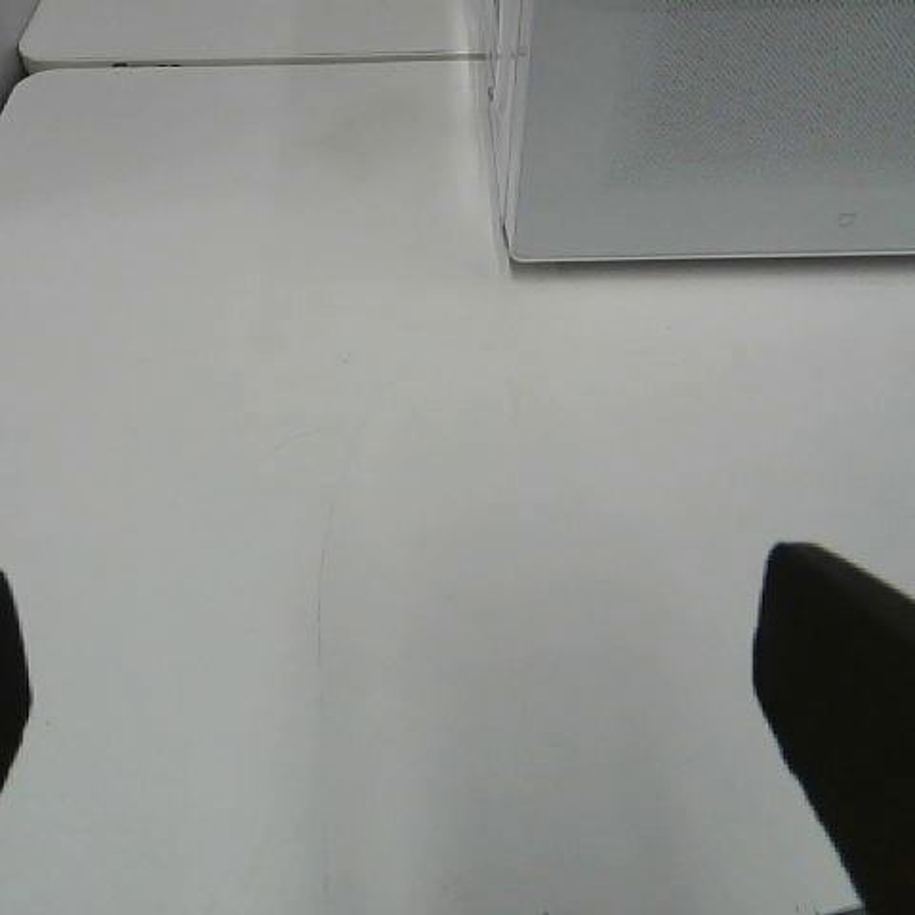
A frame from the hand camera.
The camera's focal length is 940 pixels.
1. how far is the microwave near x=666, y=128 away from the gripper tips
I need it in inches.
roughly 16.1 inches
